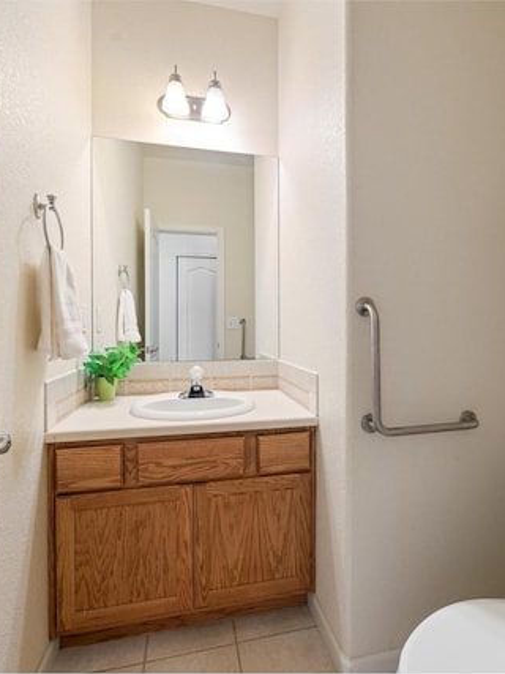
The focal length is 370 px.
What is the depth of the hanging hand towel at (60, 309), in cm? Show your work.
Edge pixels: (57, 247), (56, 359)
Actual span ≈ 35.0 cm
Apparent span = √((57 - 56)² + (359 - 247)²) = 112 px
Distance from the camera = focal length · actual span / apparent span = 370 · 35.0 / 112 = 115.6 cm
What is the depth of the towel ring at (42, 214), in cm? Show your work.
Edge pixels: (48, 193), (62, 249)
Actual span ≈ 17.9 cm
Apparent span = √((62 - 48)² + (249 - 193)²) = 58 px
Distance from the camera = focal length · actual span / apparent span = 370 · 17.9 / 58 = 114.2 cm
